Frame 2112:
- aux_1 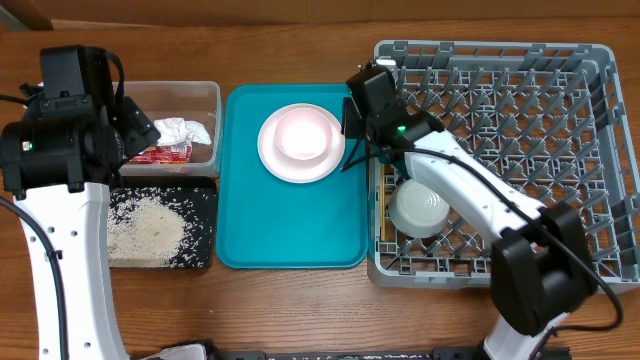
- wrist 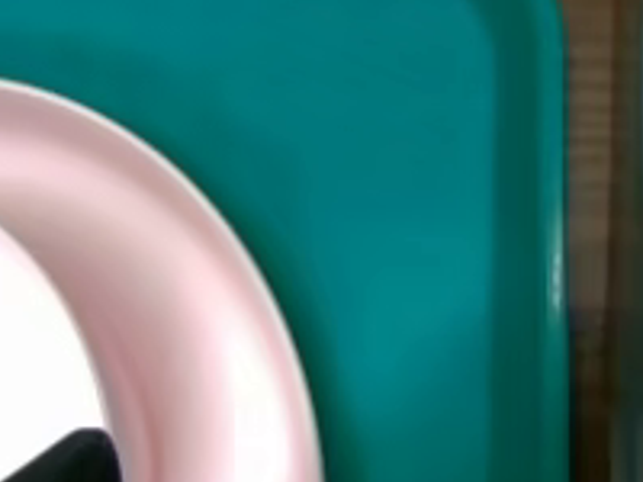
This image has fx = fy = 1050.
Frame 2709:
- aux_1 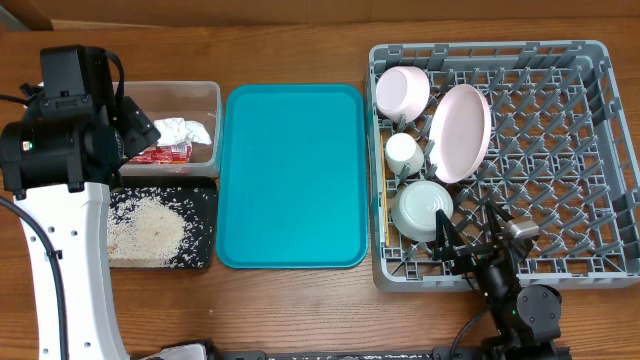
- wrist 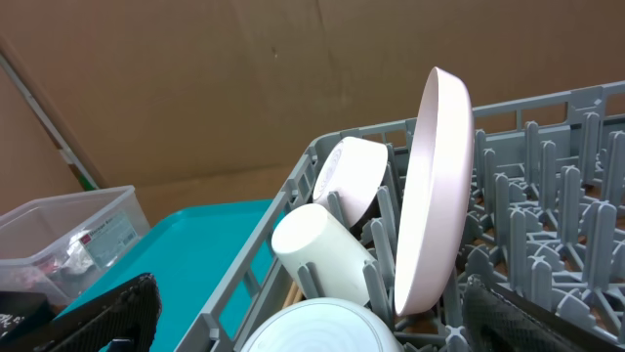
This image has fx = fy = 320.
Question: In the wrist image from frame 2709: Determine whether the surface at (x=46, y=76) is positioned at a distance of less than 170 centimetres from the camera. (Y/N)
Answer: Y

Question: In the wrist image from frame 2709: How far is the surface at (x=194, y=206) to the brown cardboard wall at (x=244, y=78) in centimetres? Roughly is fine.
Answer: 27

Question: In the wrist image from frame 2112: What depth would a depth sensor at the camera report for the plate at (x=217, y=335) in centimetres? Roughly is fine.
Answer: 22

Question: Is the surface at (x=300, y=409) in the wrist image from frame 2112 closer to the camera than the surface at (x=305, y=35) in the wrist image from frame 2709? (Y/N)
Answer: Y

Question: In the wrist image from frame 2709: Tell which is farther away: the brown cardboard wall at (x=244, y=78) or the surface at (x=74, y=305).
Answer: brown cardboard wall at (x=244, y=78)

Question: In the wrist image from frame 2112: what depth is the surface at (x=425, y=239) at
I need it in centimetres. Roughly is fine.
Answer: 22

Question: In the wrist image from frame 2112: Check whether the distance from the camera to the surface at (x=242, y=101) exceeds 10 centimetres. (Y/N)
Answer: Y

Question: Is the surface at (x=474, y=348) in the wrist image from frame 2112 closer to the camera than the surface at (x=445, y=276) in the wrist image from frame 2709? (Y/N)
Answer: N

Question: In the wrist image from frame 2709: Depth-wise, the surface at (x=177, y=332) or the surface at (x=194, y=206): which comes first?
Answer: surface at (x=177, y=332)

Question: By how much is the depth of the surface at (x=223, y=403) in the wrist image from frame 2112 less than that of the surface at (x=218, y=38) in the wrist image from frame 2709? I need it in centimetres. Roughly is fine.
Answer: 39

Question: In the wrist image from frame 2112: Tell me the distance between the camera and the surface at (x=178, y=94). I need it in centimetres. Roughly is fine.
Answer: 24

